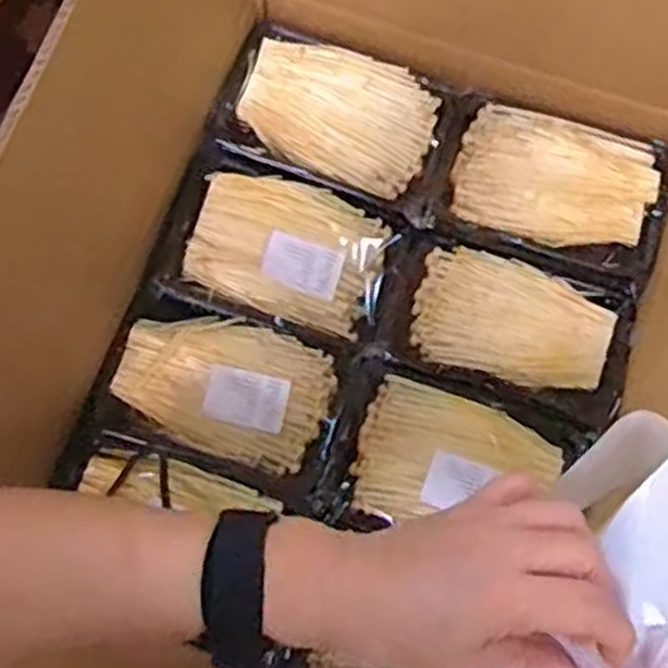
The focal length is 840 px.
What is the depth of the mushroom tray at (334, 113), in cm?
67.9
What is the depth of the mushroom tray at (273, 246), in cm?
65.4
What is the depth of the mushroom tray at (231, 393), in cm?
62.9
